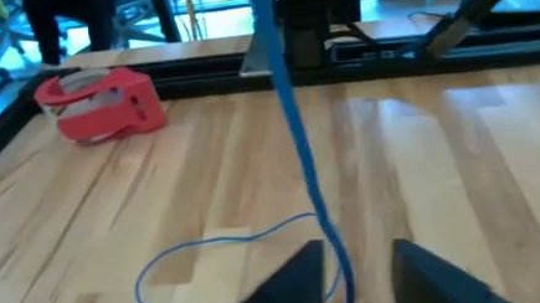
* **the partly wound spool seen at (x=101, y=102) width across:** 0.114 metres
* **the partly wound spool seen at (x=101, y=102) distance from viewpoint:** 0.425 metres
